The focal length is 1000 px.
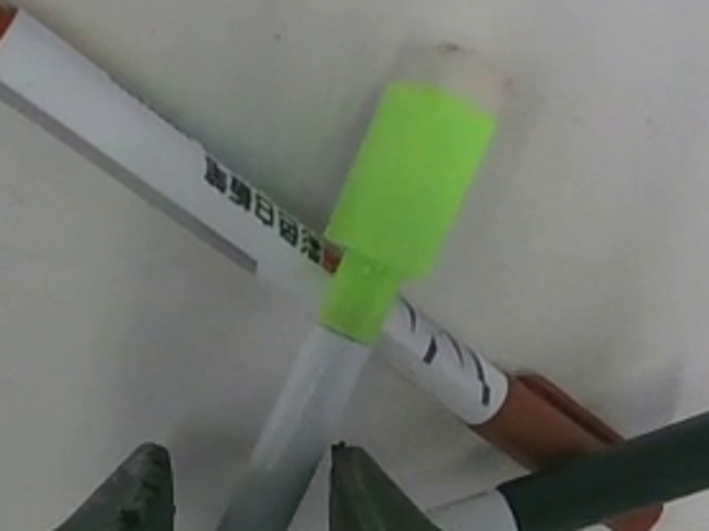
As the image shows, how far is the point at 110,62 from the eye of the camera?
0.440ft

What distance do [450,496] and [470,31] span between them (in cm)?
7.6

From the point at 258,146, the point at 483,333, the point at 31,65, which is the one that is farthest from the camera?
the point at 483,333

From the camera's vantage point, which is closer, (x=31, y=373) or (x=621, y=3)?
(x=31, y=373)

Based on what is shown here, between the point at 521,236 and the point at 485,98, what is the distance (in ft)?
0.08

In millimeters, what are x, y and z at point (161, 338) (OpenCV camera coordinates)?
(-29, 11, 146)

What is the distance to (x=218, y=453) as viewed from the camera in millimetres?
154

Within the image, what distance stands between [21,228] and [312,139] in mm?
44

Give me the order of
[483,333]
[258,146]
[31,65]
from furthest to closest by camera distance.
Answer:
1. [483,333]
2. [258,146]
3. [31,65]

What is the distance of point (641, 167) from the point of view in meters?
0.17

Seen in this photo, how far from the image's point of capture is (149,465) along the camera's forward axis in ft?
0.42

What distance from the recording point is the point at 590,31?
0.525 feet

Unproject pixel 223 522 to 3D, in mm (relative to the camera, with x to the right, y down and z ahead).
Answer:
(-20, 39, 146)

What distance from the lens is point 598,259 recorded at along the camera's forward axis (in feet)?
0.56

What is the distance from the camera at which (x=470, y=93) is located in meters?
0.15

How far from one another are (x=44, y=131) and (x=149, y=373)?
3.9 cm

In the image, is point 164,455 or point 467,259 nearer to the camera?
point 164,455

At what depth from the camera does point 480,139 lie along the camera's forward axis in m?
0.14

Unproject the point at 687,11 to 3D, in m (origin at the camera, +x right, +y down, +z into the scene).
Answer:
(0.052, -0.040, 0.166)

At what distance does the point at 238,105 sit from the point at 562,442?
7.6cm

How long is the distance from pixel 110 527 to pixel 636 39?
112 mm

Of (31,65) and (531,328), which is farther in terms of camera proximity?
(531,328)

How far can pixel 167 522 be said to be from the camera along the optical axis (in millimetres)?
125
